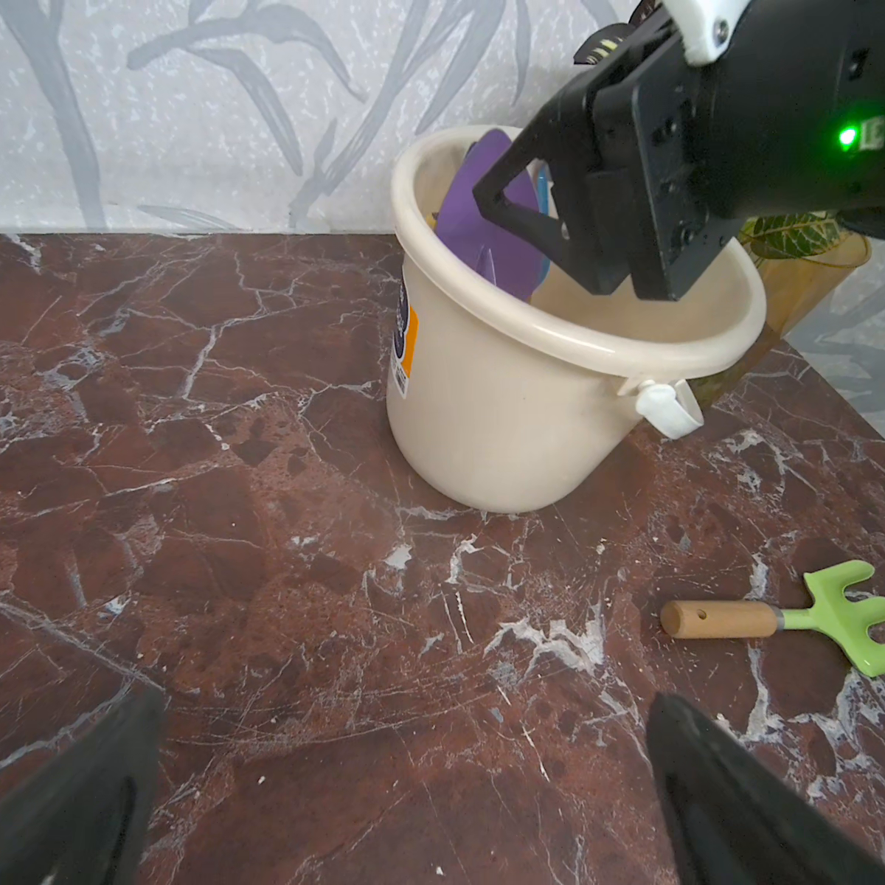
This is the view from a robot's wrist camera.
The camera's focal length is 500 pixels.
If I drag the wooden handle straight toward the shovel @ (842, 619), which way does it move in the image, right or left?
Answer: right
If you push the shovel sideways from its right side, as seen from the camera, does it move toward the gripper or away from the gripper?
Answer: toward the gripper
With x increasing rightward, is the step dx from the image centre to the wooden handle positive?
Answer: yes
